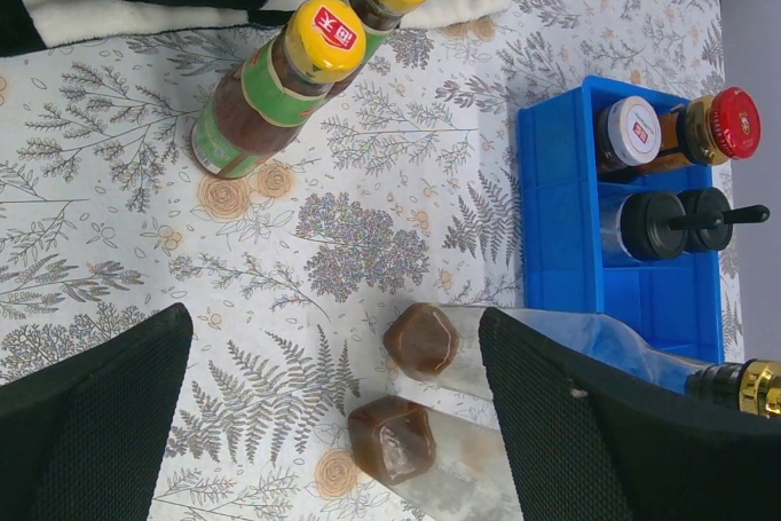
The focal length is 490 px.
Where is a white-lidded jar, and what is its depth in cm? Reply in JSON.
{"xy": [625, 128], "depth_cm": 42.5}
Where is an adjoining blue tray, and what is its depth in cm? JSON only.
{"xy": [660, 297], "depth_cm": 54.9}
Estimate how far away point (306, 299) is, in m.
0.39
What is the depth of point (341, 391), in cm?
39.9
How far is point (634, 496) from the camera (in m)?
0.07
